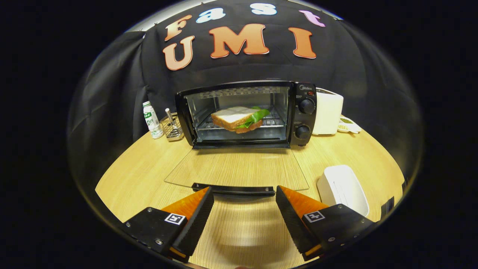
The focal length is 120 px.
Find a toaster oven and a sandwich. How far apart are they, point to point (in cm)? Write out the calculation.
Toaster oven: at (286, 97), depth: about 25.4 cm
Sandwich: at (239, 118), depth: about 26.3 cm
Offset in the image plane: about 12.1 cm
Depth offset = 26.3 - 25.4 = 0.9 cm
Total distance = sqrt(offset in the image plane^2 + depth offset^2) = sqrt(12.1^2 + 0.9^2) = 12.1 cm
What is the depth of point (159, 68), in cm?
58.1
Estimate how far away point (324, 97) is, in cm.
27.3
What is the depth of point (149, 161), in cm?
32.4
